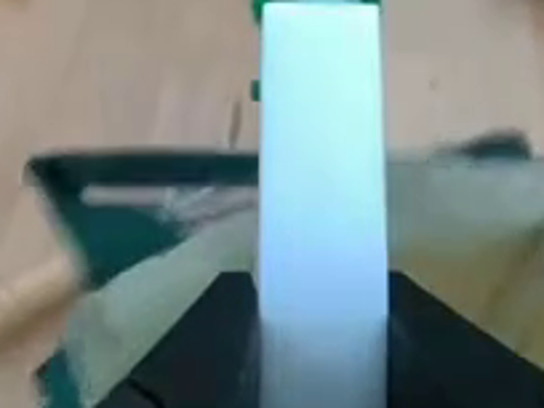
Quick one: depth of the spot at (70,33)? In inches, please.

Around 16.7 inches.

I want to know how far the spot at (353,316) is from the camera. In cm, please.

Close to 9.7 centimetres.

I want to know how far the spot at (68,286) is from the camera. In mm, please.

It's roughly 327 millimetres from the lens.

